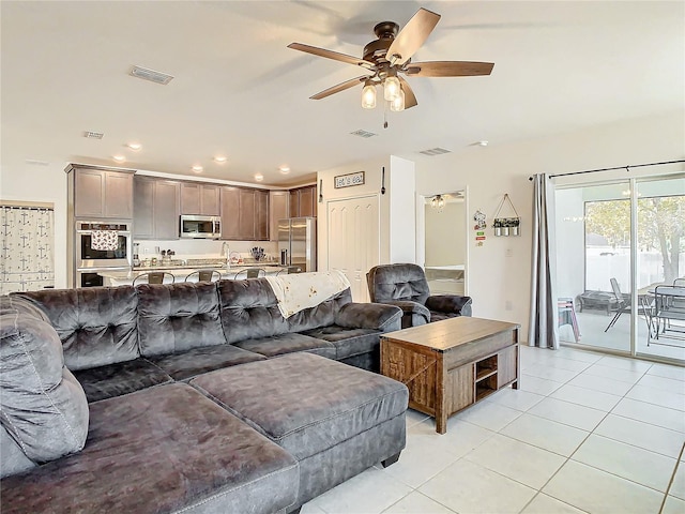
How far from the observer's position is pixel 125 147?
16.9 feet

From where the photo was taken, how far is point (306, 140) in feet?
16.1

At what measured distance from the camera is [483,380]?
10.4 feet

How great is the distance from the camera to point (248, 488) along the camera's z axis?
1.24m

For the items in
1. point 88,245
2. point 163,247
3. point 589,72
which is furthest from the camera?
point 163,247

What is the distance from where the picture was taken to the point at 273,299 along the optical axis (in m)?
3.33

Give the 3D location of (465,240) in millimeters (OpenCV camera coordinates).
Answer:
(1802, -244, 5633)

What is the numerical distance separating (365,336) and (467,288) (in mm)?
2877

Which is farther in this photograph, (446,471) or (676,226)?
(676,226)

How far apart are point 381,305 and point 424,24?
233 cm

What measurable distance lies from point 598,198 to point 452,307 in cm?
225

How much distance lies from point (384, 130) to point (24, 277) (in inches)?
235

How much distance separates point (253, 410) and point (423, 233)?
4.95 metres

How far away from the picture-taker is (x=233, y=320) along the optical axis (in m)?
3.03

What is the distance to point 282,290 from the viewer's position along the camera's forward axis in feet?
11.2

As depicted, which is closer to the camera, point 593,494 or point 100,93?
point 593,494

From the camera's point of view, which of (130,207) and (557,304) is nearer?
(557,304)

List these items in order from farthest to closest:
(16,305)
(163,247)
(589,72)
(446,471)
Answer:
1. (163,247)
2. (589,72)
3. (446,471)
4. (16,305)

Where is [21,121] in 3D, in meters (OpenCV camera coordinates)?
(-3.36, -1.42, 4.01)

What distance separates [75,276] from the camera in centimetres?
577

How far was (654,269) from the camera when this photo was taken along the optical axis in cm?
426

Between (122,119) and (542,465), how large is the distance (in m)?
4.71

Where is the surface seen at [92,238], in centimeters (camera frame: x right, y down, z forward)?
(-382, -29, 586)
